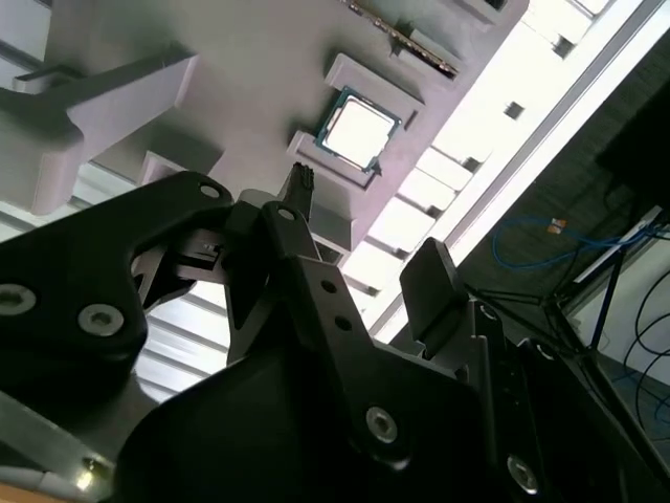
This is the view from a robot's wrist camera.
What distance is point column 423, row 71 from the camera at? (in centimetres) approximately 21.0 centimetres
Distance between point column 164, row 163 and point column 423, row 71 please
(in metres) approximately 0.145 metres
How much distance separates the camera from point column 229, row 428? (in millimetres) approximately 62 millimetres
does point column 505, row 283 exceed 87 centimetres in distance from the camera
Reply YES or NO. YES
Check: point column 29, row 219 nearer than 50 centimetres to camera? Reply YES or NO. YES
